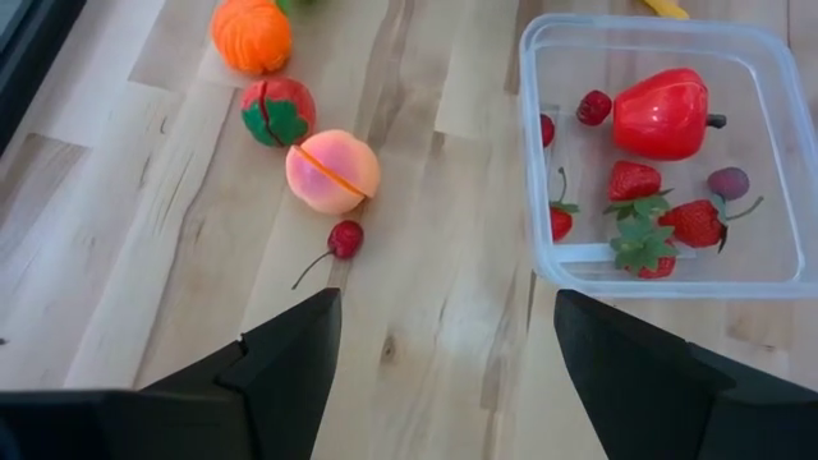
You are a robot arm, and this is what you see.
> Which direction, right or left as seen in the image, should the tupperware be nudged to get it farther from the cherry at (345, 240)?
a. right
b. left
a
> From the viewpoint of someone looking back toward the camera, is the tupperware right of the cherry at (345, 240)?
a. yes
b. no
b
